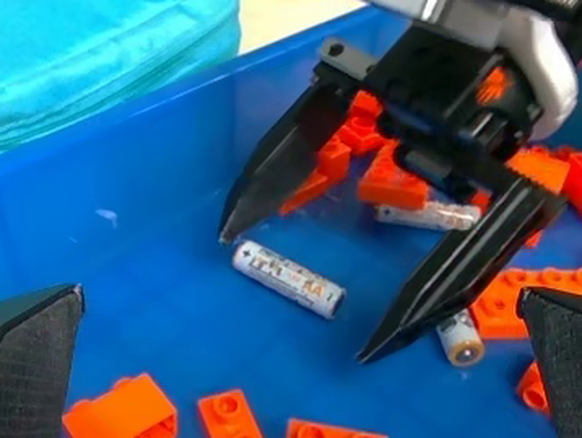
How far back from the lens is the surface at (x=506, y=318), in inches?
Approximately 10 in.
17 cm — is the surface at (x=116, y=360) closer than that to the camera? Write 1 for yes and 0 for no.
0
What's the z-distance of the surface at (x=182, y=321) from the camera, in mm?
Maybe 243 mm.
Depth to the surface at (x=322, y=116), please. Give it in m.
The depth is 0.25 m.
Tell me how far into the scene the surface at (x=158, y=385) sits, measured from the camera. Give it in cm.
Approximately 22 cm.
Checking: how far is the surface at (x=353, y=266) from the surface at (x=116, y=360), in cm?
11 cm or so.
